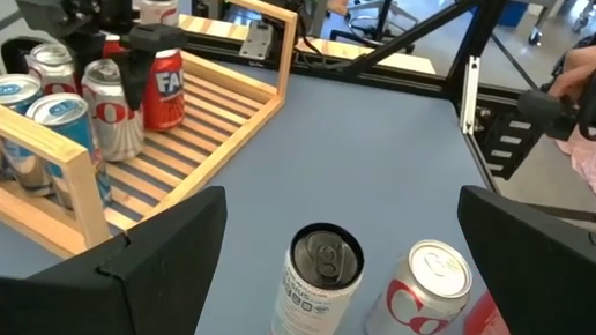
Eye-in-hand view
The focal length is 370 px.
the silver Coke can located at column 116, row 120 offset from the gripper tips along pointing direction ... 0.321 meters
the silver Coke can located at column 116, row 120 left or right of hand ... left
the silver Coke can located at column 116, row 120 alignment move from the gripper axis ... 0.239 meters to the left, 0.077 meters down
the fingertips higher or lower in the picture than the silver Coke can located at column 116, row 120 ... lower
